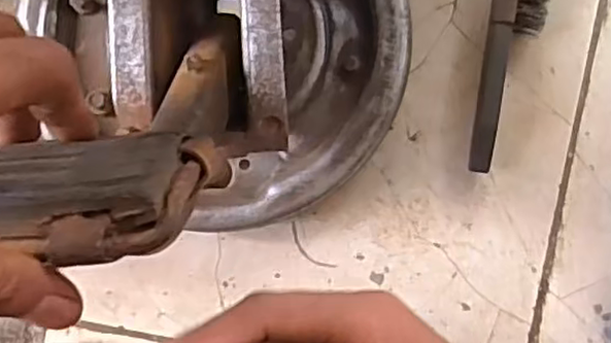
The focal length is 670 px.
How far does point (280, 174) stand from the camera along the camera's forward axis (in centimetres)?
54.0

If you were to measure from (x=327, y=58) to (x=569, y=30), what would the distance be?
0.210 metres

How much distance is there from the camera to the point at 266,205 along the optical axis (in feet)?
1.739

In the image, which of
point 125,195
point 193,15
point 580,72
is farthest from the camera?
point 580,72

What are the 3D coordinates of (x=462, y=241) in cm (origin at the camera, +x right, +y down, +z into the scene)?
(13.5, 6.0, 56.3)

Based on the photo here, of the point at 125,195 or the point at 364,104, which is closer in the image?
the point at 125,195

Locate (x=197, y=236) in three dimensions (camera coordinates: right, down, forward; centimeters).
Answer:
(-8.6, 5.3, 58.3)

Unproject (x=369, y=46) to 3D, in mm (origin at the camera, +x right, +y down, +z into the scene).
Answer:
(52, -100, 532)

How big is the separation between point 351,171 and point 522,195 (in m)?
0.153

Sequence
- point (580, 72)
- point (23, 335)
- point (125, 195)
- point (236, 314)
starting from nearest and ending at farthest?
point (125, 195) → point (236, 314) → point (580, 72) → point (23, 335)

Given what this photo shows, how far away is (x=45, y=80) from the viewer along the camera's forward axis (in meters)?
0.208

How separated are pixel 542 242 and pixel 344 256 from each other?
0.558ft

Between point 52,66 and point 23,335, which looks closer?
point 52,66

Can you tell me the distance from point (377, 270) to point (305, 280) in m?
0.061

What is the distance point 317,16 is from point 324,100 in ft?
0.222

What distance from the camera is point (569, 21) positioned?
0.544 m

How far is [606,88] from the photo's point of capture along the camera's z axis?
1.792 feet

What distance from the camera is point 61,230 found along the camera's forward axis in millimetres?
205

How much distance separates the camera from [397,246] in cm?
56.9

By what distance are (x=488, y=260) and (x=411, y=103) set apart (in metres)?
0.150

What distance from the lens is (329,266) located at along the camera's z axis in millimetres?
572

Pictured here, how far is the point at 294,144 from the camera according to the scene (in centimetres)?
54.5

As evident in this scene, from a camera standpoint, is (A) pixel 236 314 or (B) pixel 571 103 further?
(B) pixel 571 103
